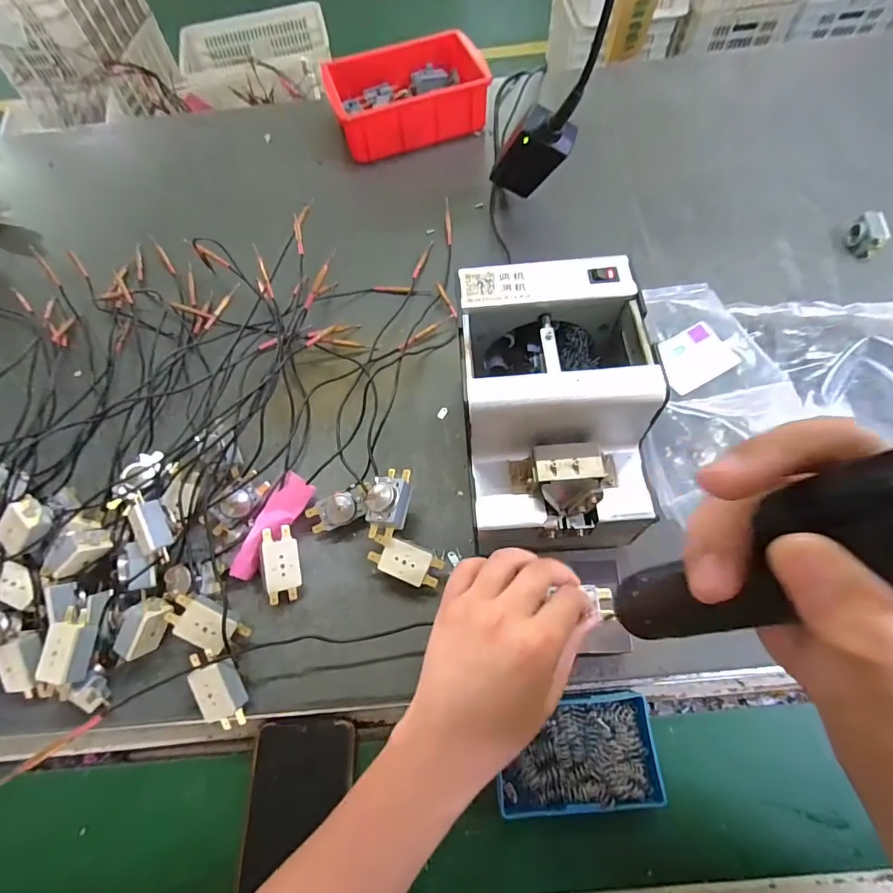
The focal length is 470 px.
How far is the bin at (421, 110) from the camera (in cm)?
63.2
